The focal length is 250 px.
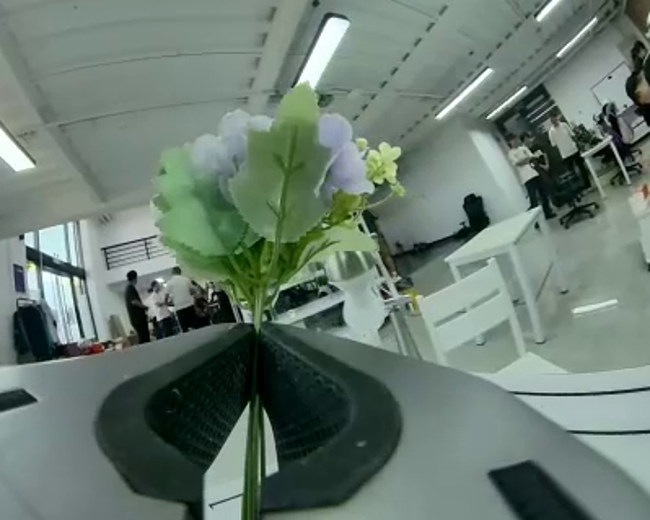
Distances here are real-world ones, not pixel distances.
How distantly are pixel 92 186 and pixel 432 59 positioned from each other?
4.592 meters

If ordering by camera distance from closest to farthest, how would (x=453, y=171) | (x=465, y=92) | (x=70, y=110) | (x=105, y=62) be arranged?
(x=105, y=62) < (x=70, y=110) < (x=465, y=92) < (x=453, y=171)

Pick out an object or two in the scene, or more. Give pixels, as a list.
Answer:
- blooms (272, 188)
- stems (251, 478)

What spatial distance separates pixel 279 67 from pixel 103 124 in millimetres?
1689

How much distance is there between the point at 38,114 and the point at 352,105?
3558 mm

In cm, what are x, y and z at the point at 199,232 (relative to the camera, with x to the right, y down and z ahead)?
(-5.9, -1.2, 10.7)

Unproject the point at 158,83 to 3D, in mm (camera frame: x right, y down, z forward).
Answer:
(-1282, -1385, 1331)

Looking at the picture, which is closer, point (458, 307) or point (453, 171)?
point (458, 307)

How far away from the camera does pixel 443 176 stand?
5.341 metres

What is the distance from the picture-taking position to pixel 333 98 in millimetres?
2116

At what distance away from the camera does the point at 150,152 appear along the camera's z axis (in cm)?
209.7

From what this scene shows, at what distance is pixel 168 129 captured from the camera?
1.910 m

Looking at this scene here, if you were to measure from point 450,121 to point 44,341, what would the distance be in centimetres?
825.5

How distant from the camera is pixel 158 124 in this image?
176.9cm

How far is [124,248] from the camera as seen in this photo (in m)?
4.991

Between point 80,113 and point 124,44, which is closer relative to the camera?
point 124,44

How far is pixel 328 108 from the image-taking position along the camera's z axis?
2.884m

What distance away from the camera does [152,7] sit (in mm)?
737
